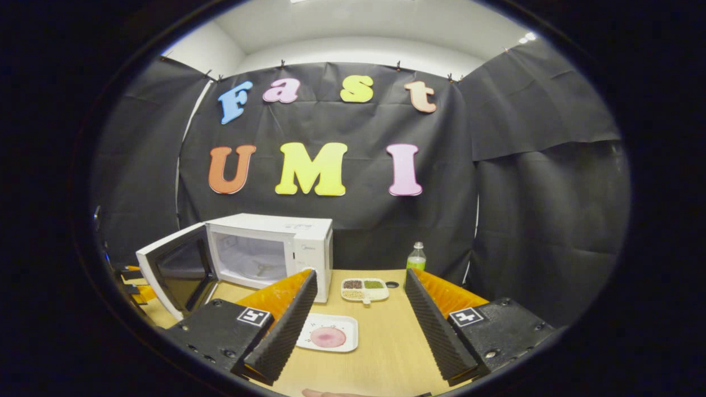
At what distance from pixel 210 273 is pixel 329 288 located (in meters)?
0.416

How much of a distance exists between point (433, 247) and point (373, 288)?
0.475m

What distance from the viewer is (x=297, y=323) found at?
79 millimetres

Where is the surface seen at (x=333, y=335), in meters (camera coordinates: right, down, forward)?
(-0.045, 0.359, 0.300)

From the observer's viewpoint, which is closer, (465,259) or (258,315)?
(258,315)

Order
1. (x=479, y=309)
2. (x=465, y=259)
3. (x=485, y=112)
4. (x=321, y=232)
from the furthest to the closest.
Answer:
(x=465, y=259), (x=485, y=112), (x=321, y=232), (x=479, y=309)

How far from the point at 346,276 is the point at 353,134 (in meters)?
0.757

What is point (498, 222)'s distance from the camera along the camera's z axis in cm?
67.3

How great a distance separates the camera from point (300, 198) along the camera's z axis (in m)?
0.842

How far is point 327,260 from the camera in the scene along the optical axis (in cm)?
49.0

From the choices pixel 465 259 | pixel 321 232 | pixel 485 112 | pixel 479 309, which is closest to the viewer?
pixel 479 309

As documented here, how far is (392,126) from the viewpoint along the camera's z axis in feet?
2.828

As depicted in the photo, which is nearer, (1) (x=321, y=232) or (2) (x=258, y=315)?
(2) (x=258, y=315)

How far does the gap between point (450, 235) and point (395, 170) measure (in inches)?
19.65

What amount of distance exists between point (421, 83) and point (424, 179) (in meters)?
0.720

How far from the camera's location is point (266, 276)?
50.7cm

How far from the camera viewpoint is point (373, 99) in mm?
869

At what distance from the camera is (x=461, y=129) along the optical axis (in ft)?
2.811

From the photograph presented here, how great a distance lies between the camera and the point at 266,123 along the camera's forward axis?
83.1cm

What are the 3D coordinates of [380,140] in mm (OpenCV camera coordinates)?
(137, -331, 866)

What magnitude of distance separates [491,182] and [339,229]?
32.62 inches

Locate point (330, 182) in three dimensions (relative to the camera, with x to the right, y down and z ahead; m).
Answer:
(-0.108, -0.089, 0.853)
